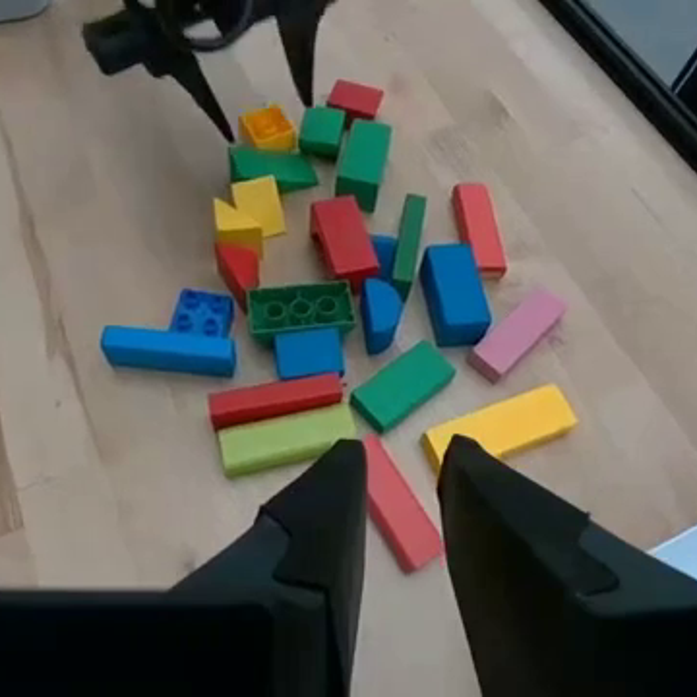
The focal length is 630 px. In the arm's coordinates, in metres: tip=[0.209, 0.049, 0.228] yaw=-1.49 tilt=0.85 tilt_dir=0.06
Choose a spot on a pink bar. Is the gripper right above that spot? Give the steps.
Pink bar: pixel (521, 330)
Spot straight below the gripper: (358, 606)
Gap right in the image ≈ 0.106 m
Gap up in the image ≈ 0.165 m
Image right, in the arm's axes = (cos(yaw), sin(yaw)) = (cos(-1.49), sin(-1.49)) = (0.081, -0.997)
Image up, in the arm's axes = (-sin(yaw), cos(yaw)) = (0.997, 0.081)
Move = gap right × image right + gap up × image up = 0.106 × (0.081, -0.997) + 0.165 × (0.997, 0.081) = (0.173, -0.092) m
Target = tip + move = (0.209, 0.049) + (0.173, -0.092) = (0.382, -0.043) m
Distance to move = √(0.173² + (-0.092)²) = 0.196 m
Lined up (within 0.02 m)? 0.196 ≥ 0.02, so no
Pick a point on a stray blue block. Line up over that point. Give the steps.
Stray blue block: pixel (452, 283)
Spot straight below the gripper: (358, 606)
Gap right in the image ≈ 0.059 m
Gap up in the image ≈ 0.188 m
Image right, in the arm's axes = (cos(yaw), sin(yaw)) = (cos(-1.49), sin(-1.49)) = (0.081, -0.997)
Image up, in the arm's axes = (-sin(yaw), cos(yaw)) = (0.997, 0.081)
Move = gap right × image right + gap up × image up = 0.059 × (0.081, -0.997) + 0.188 × (0.997, 0.081) = (0.192, -0.044) m
Target = tip + move = (0.209, 0.049) + (0.192, -0.044) = (0.401, 0.005) m
Distance to move = √(0.192² + (-0.044)²) = 0.197 m
Lined up to begin with (within 0.02 m)? 0.197 ≥ 0.02, so no
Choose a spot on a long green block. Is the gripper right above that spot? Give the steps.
Long green block: pixel (366, 148)
Spot straight below the gripper: (358, 606)
Gap right in the image ≈ 0.007 m
Gap up in the image ≈ 0.301 m
Image right, in the arm's axes = (cos(yaw), sin(yaw)) = (cos(-1.49), sin(-1.49)) = (0.081, -0.997)
Image up, in the arm's axes = (-sin(yaw), cos(yaw)) = (0.997, 0.081)
Move = gap right × image right + gap up × image up = 0.007 × (0.081, -0.997) + 0.301 × (0.997, 0.081) = (0.301, 0.017) m
Target = tip + move = (0.209, 0.049) + (0.301, 0.017) = (0.510, 0.066) m
Distance to move = √(0.301² + 0.017²) = 0.301 m
Lined up (within 0.02 m)? 0.301 ≥ 0.02, so no
